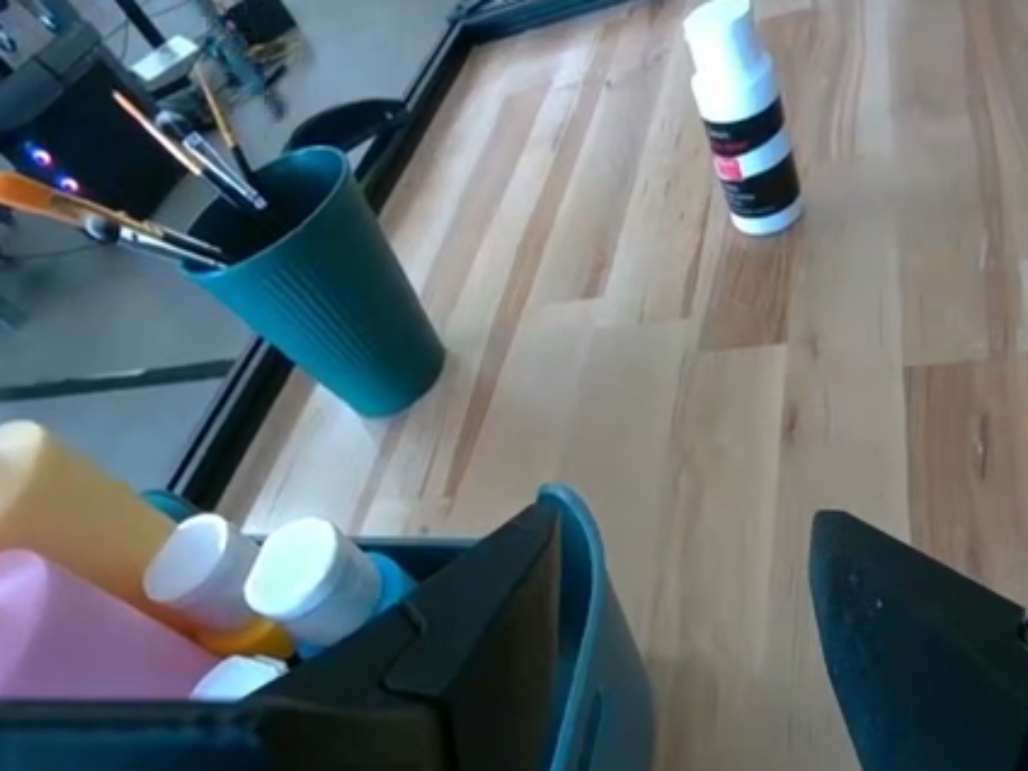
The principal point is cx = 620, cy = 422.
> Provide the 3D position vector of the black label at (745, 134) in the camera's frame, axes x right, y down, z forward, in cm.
5.3, -11.9, 32.6
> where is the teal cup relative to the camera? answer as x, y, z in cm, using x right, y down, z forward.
-12.2, -5.4, 31.3
